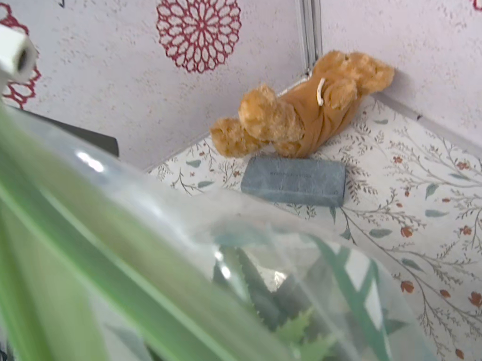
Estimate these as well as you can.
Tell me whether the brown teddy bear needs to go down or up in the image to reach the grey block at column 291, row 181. down
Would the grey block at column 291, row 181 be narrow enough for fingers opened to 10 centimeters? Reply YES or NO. YES
